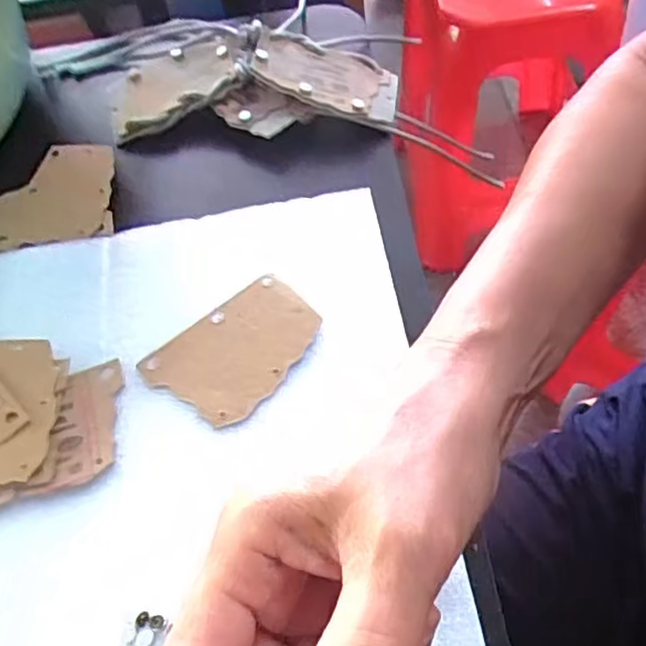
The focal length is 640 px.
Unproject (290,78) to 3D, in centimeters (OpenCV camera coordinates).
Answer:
(-1.7, -13.9, 38.5)

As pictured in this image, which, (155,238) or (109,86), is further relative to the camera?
(109,86)

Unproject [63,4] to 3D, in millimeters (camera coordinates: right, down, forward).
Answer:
(-202, -251, 560)

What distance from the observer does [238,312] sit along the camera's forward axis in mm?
316

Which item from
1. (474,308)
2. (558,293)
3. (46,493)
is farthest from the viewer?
(46,493)

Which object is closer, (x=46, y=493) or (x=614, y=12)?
(x=46, y=493)

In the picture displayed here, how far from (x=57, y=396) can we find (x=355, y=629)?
20.6 cm

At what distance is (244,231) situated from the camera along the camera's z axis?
346 millimetres

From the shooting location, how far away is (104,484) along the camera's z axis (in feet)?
0.919

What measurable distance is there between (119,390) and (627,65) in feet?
0.920

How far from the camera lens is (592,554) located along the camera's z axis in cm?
36.4

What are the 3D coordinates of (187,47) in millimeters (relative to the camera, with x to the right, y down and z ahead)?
(-84, -175, 439)

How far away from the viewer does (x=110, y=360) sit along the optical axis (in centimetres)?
31.5

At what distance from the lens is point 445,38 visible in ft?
3.302

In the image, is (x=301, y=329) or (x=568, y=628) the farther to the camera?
(x=568, y=628)

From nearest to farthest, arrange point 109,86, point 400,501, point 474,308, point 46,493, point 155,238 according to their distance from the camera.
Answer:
point 400,501 < point 474,308 < point 46,493 < point 155,238 < point 109,86

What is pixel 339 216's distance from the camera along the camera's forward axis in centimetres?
34.0

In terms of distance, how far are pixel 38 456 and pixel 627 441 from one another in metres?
0.339

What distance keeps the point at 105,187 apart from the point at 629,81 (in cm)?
28.3

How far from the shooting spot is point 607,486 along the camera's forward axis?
0.379m

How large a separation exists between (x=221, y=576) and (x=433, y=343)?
0.309 ft

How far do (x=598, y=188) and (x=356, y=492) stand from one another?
168mm

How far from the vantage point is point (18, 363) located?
31.5 centimetres
